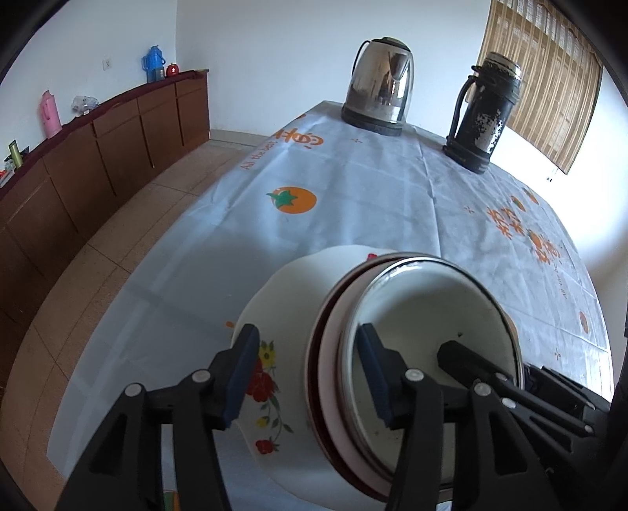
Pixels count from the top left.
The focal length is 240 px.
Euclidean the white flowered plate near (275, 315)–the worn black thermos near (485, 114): 0.605 m
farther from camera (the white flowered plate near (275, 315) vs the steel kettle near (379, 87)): The steel kettle
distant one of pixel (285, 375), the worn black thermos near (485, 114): The worn black thermos near (485, 114)
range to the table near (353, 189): 0.302 m
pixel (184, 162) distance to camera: 1.784 m
